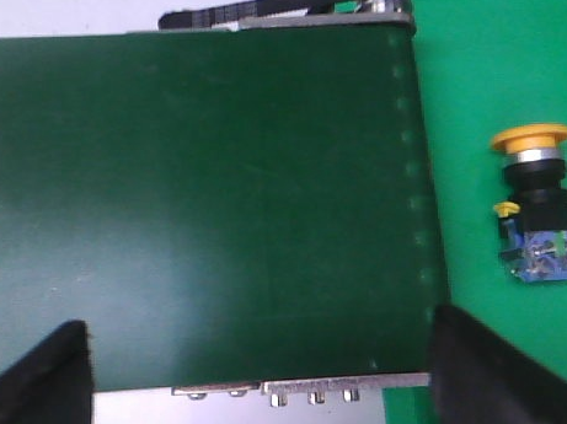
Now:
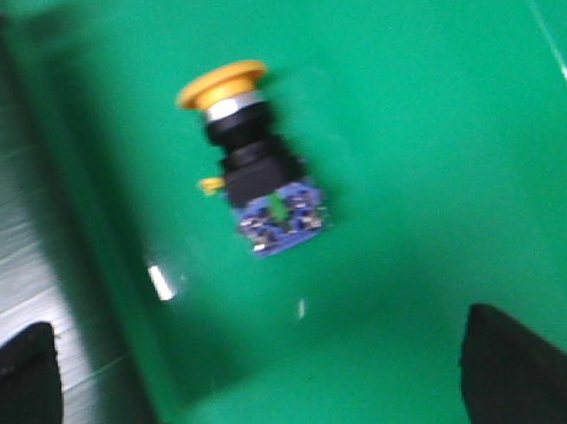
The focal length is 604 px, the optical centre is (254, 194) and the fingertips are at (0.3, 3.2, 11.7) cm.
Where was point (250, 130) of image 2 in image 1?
[545, 179]
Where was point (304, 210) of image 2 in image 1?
out of view
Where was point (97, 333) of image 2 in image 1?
[438, 281]
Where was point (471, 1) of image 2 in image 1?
out of view
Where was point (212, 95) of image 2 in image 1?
[522, 142]
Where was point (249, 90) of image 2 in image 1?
[554, 147]
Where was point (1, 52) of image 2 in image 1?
[411, 57]
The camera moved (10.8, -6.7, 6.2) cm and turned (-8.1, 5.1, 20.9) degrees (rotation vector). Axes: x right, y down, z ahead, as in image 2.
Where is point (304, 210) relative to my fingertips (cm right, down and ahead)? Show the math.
Same point in image 1: out of view, so can't triangulate
Estimated depth ≈ 23.7 cm
Right of the camera = (x - centre x) · depth / focal length = (304 - 254) · 23.7 / 604 = 2.0 cm
Down from the camera = (y - centre y) · depth / focal length = (210 - 194) · 23.7 / 604 = 0.6 cm
Offset = (right, down, depth) - fingertips = (2.0, 0.6, 23.7) - (0.3, 3.2, 11.7) = (1.7, -2.6, 12.0) cm
If I closed now, would that point be between the fingertips? no
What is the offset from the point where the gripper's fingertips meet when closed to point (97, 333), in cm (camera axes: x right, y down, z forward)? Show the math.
Same point in image 1: (438, 281)
Lens distortion: small
Without the rotation = (438, 281) rotated by (8.1, -5.1, -20.9) degrees = (384, 136)
Shift in x = 384 - 97 = 287 px
Pixels from centre = 384 - 254 = 130 px
Depth = (focal length · move right - pixels from centre · move ahead) / shift = (604 · 10.8 - 130 · 6.2) / 287 = (6523.2 - 806) / 287 = 5717.2 / 287 = 19.9 cm
Right of the camera = (x - centre x) · depth / focal length = (97 - 254) · 19.9 / 604 = -5.2 cm
Down from the camera = (y - centre y) · depth / focal length = (333 - 194) · 19.9 / 604 = 4.6 cm
Offset = (right, down, depth) - fingertips = (-5.2, 4.6, 19.9) - (0.3, 3.2, 11.7) = (-5.5, 1.4, 8.2) cm
If I closed now, would that point be between the fingertips? no
